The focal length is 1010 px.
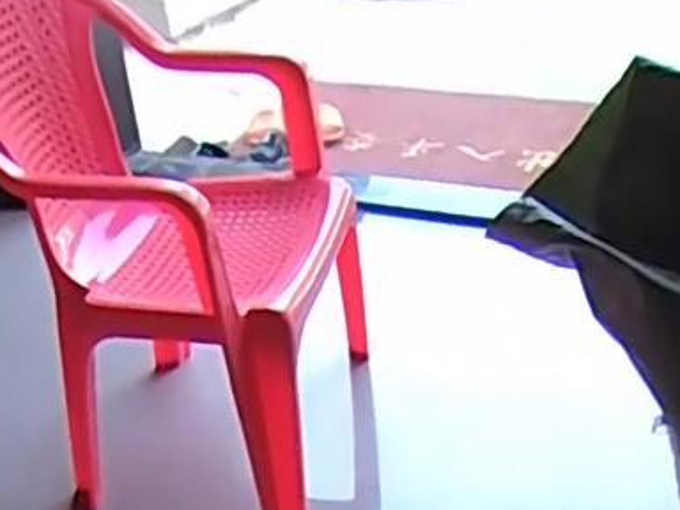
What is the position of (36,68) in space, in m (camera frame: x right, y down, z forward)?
(-0.406, -0.250, 1.354)

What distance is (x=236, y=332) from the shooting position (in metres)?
1.165

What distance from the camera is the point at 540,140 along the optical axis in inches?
104.25

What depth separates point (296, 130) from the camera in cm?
157.3

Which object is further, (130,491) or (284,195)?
(130,491)

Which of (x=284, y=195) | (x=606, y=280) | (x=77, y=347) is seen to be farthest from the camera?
(x=284, y=195)

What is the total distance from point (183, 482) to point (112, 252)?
1.838ft

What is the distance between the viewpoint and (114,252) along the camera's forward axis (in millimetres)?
1393

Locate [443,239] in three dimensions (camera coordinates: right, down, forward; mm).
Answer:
(221, -32, 2153)

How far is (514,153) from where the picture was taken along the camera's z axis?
273.1cm

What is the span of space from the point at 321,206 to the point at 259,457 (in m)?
0.400

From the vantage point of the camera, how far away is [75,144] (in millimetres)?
1379

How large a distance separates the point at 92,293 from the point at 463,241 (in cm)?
102.4

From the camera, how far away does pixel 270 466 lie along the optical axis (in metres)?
1.250

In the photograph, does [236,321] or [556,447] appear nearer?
[236,321]

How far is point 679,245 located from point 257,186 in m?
0.639

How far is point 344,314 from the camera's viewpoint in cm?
170.9

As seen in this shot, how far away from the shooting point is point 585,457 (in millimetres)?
1762

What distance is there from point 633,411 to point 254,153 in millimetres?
1517

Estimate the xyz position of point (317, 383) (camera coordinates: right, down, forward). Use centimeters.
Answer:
(-4.1, 23.6, 186.6)

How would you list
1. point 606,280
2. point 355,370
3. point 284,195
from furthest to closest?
point 355,370, point 284,195, point 606,280

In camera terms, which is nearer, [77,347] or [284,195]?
[77,347]

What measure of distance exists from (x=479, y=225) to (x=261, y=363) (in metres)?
0.973
